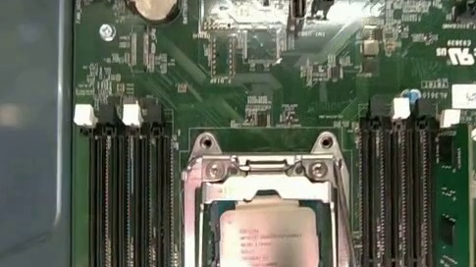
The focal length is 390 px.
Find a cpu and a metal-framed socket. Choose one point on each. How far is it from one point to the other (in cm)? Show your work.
Cpu: at (267, 247), depth ≈ 17.2 cm
Metal-framed socket: at (210, 186), depth ≈ 17.4 cm
Gap across the image ≈ 3.7 cm
Depth gap = 17.4 − 17.2 = 0.2 cm
Total distance = √(gap across the image² + depth gap²) = √(3.7² + 0.2²) = 3.7 cm
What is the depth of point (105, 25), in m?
0.181
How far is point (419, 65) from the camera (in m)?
0.183
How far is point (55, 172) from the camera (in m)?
0.170
